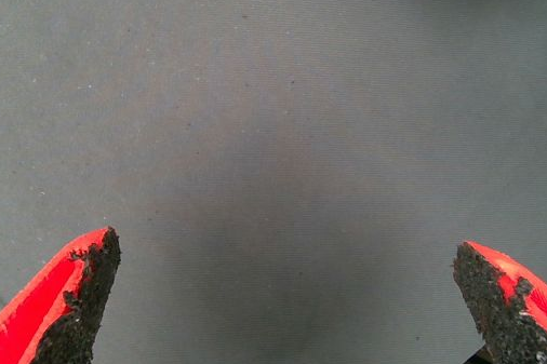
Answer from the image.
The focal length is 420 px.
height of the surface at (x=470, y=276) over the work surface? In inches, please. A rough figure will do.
4
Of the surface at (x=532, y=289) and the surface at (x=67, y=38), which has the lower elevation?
surface at (x=67, y=38)
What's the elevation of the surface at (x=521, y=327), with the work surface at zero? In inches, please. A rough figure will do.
5
